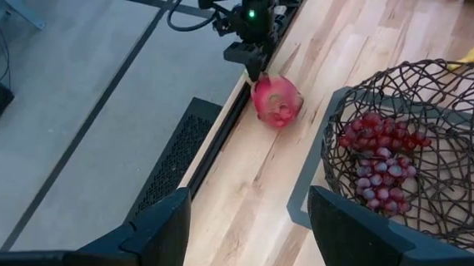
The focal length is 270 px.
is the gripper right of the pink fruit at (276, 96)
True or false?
false

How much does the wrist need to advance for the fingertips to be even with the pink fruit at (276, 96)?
~0.411m

